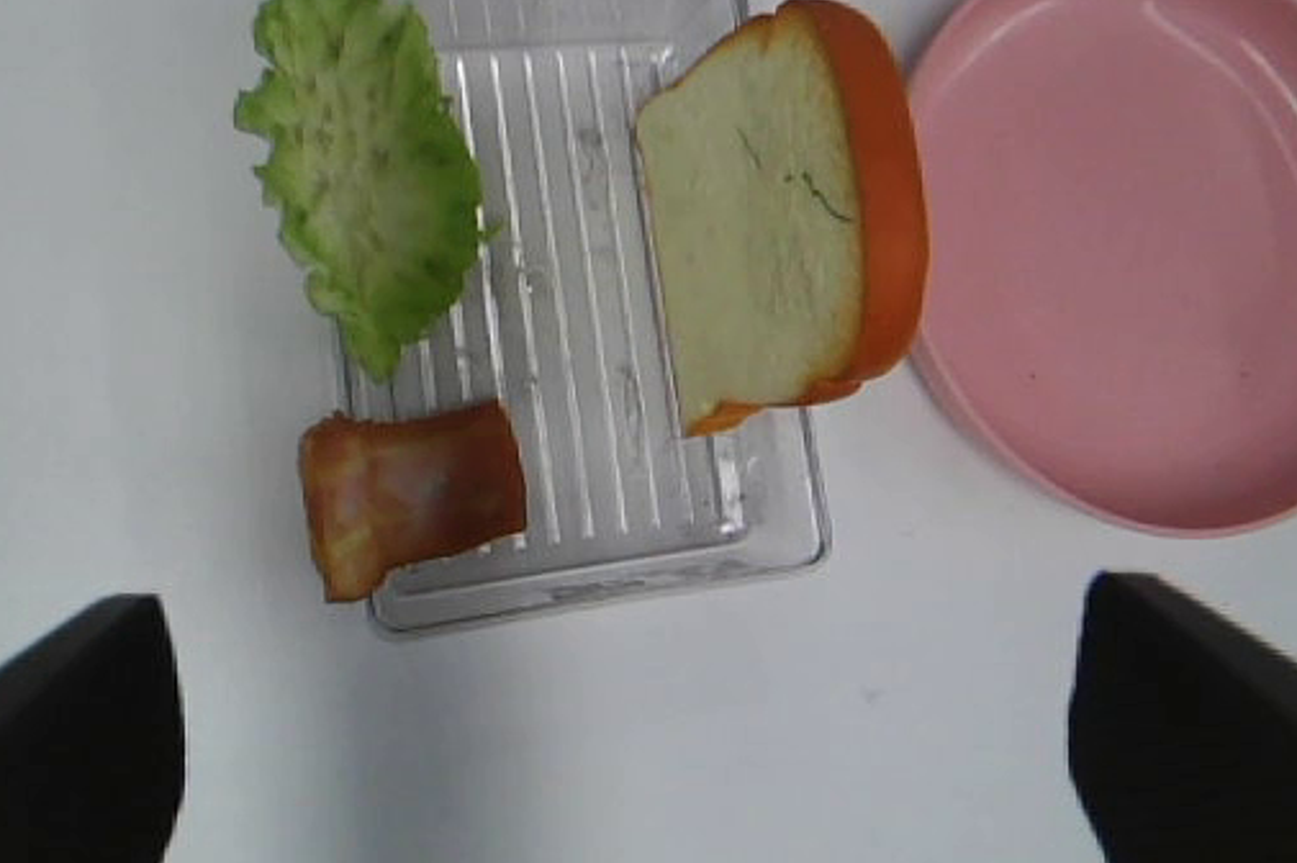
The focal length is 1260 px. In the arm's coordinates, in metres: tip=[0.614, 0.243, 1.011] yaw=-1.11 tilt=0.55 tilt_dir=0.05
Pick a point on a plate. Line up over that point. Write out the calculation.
Plate: at (1180, 299)
Spot straight below the gripper: (384, 559)
Gap right in the image: about 0.283 m
Gap up in the image: about 0.096 m
Image right, in the arm's axes = (cos(yaw), sin(yaw)) = (cos(-1.11), sin(-1.11)) = (0.445, -0.896)
Image up, in the arm's axes = (-sin(yaw), cos(yaw)) = (0.896, 0.445)
Move = gap right * image right + gap up * image up = 0.283 * (0.445, -0.896) + 0.096 * (0.896, 0.445) = (0.212, -0.211) m
Target = tip + move = (0.614, 0.243) + (0.212, -0.211) = (0.826, 0.032) m
Length of the move = sqrt(0.212^2 + (-0.211)^2) = 0.299 m
Lined up to begin with (within 0.02 m)? 0.299 >= 0.02, so no
